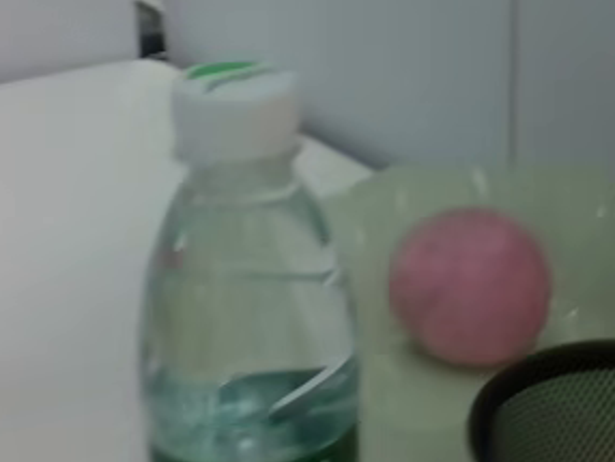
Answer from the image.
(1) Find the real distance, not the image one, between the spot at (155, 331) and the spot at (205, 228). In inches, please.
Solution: 1.2in
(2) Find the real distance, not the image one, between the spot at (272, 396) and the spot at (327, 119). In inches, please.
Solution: 18.2in
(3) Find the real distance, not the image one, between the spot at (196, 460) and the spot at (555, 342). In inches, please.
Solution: 9.2in
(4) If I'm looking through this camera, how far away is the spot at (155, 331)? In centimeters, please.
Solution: 34.3cm
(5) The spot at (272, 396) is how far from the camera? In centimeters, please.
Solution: 33.8cm
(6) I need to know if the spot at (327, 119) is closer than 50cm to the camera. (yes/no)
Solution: no
